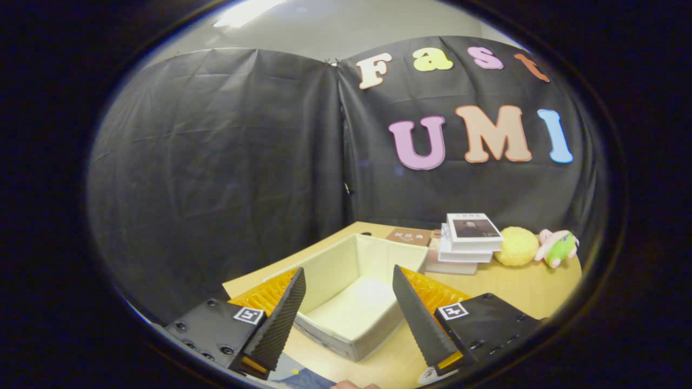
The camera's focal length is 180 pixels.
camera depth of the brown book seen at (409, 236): 25.0 in
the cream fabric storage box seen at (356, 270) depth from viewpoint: 17.5 in
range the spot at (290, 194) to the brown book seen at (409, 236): 24.8 in
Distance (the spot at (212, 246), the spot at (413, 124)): 49.2 in
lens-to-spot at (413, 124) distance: 35.1 in
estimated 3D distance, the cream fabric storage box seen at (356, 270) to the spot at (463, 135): 34.5 in
